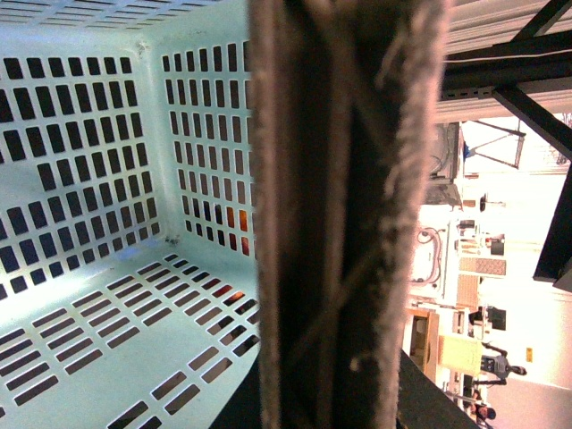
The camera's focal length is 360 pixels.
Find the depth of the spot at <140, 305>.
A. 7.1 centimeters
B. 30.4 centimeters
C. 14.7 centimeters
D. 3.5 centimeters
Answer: B.
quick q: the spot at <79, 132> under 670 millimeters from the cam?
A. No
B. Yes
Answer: B.
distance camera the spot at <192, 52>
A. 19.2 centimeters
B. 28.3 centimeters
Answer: B.
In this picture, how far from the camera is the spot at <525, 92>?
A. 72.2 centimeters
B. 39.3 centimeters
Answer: A.
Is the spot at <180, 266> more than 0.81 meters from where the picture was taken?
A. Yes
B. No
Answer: B.
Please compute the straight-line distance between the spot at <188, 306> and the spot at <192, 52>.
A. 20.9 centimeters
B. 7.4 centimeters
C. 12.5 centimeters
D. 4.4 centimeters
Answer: A.
